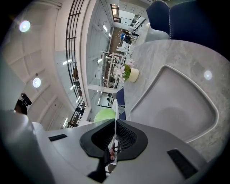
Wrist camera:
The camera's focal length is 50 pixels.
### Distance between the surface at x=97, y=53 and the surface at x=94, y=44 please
Roughly 0.91 m.

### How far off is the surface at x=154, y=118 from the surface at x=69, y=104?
Straight line: 7.43 m.

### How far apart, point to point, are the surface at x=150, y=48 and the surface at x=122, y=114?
Best guess: 0.77 m.

